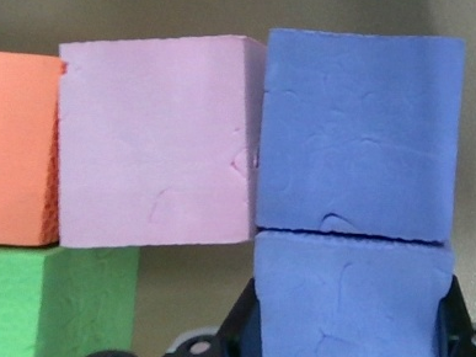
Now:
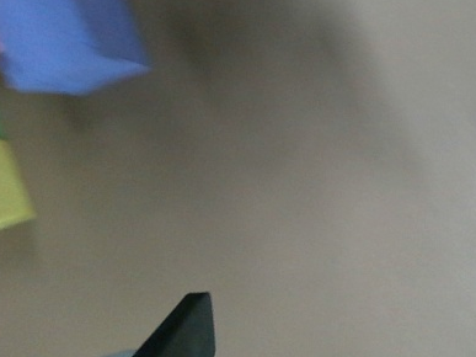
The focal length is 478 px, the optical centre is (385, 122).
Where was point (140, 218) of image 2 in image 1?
out of view
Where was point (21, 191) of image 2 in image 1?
out of view
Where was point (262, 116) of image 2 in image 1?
out of view
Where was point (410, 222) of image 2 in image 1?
out of view
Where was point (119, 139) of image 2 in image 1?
out of view
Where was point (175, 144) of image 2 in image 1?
out of view
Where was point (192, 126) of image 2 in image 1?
out of view
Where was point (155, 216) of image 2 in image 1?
out of view
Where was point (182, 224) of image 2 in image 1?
out of view
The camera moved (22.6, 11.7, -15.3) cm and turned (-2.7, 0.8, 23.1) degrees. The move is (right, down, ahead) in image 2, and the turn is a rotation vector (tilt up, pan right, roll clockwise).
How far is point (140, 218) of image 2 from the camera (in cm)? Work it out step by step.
Match in image 1: out of view, so can't triangulate
Estimated depth ≈ 35.2 cm
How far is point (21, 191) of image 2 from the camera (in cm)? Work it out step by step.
Match in image 1: out of view, so can't triangulate
Estimated depth ≈ 35.4 cm
